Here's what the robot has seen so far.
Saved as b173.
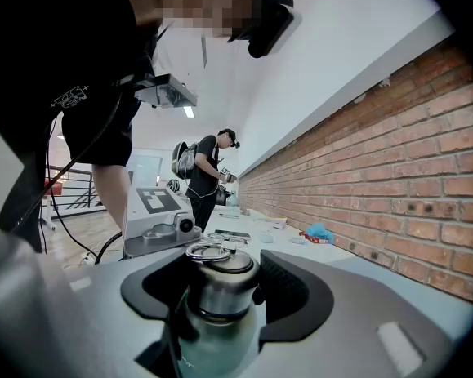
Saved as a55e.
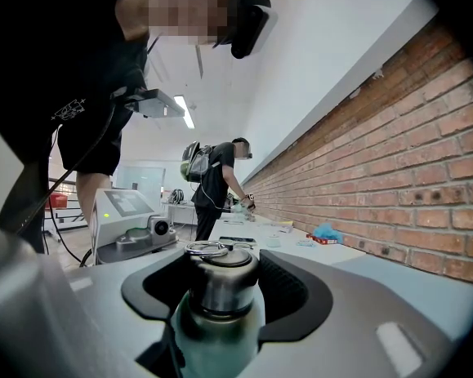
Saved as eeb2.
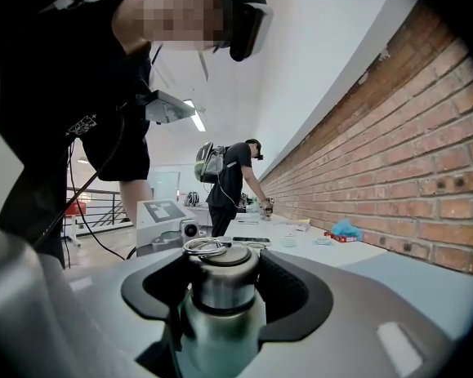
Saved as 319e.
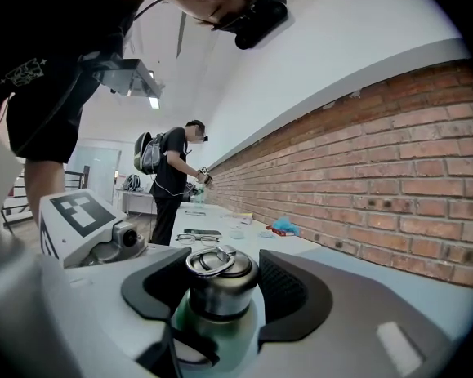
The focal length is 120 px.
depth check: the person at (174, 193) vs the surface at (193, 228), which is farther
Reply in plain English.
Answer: The person at (174, 193), by depth.
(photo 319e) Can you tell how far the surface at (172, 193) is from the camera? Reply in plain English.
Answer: Around 90.3 centimeters.
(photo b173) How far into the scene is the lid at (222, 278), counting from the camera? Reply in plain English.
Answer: Looks like 6.4 centimeters.
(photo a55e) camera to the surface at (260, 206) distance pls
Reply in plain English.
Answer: It's about 176.9 centimeters away.
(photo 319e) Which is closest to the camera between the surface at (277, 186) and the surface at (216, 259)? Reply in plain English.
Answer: The nearer one is the surface at (216, 259).
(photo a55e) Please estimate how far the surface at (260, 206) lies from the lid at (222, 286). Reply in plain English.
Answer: approx 173.5 centimeters
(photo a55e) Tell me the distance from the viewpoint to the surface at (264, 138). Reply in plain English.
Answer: Close to 128.4 centimeters.
